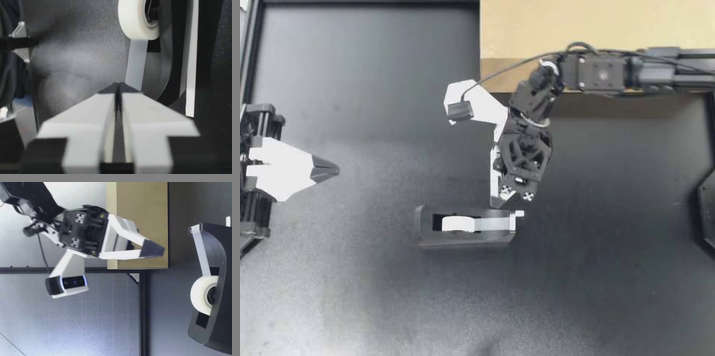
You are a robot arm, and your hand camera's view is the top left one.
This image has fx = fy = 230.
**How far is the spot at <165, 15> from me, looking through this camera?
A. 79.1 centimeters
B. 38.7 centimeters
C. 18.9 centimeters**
C. 18.9 centimeters

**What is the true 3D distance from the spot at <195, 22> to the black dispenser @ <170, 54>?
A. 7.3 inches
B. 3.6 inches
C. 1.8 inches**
C. 1.8 inches

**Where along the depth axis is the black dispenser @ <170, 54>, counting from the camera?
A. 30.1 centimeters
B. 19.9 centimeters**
B. 19.9 centimeters

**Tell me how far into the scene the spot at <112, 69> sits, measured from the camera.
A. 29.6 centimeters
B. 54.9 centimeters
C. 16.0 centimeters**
A. 29.6 centimeters

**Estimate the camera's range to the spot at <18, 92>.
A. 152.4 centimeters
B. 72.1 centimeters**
B. 72.1 centimeters

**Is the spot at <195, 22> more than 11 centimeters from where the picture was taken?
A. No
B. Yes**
B. Yes

